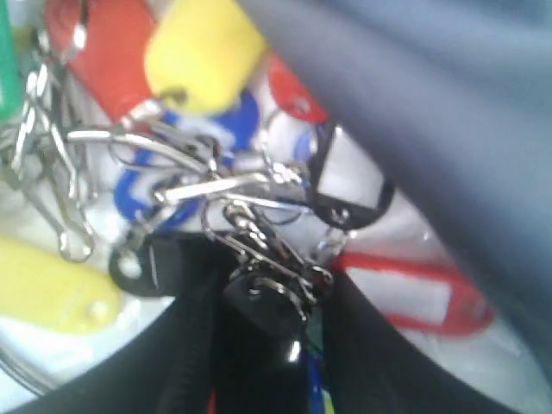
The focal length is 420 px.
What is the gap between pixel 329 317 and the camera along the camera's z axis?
9.6 cm

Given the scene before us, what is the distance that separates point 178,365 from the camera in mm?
74

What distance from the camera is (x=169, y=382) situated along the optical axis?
68 mm

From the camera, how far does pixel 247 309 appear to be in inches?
3.76

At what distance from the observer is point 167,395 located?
0.207 ft
